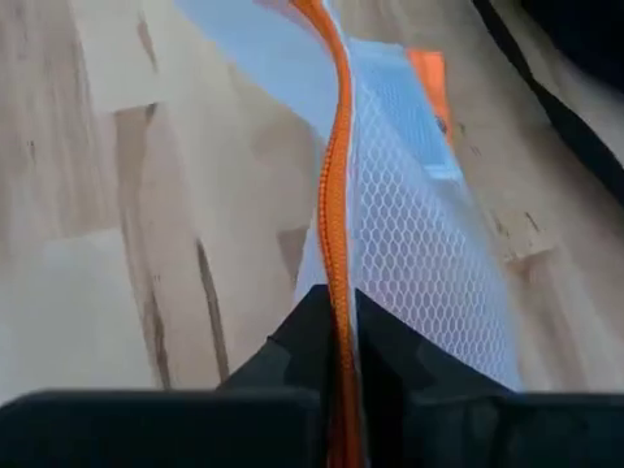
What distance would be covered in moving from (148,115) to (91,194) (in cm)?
5.8

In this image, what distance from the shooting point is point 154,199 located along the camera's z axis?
24.1cm

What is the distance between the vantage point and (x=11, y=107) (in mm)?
242

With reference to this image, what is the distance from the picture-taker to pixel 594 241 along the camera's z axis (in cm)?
27.1

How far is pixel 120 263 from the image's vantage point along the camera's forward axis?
231 mm

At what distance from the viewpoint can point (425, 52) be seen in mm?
279

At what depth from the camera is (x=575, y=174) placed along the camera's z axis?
0.919 ft

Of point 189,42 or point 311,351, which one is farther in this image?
point 189,42

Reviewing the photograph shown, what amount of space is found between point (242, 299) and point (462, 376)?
0.603 ft

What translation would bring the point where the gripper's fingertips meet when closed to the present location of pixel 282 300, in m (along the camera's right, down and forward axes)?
(-0.023, 0.019, 0.129)

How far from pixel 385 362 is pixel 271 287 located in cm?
17.5

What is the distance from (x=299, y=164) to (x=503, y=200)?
0.13m

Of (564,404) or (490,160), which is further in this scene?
(490,160)

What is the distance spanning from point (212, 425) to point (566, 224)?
0.29 meters

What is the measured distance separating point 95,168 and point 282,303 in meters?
0.13

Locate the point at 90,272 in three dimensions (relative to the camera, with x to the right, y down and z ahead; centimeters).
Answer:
(-12.3, 2.1, 22.8)

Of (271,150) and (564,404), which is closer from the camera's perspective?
(564,404)

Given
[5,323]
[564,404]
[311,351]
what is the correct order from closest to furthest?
[564,404] → [311,351] → [5,323]

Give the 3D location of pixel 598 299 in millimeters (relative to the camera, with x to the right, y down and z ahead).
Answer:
(175, 40, 262)

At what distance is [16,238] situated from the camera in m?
0.23

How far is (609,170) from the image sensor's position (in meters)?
0.28

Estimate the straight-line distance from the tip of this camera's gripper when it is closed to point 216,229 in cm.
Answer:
14.8

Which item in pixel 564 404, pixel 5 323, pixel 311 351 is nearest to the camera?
pixel 564 404

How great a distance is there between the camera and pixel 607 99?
0.29 metres

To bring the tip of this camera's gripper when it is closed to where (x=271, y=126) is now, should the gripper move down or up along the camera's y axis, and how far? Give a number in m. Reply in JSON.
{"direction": "up", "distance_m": 0.085}

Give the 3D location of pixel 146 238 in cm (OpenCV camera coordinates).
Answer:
(-9.4, 0.3, 23.6)

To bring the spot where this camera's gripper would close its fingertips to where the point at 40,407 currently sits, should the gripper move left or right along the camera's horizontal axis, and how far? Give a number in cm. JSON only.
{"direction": "left", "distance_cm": 2.8}
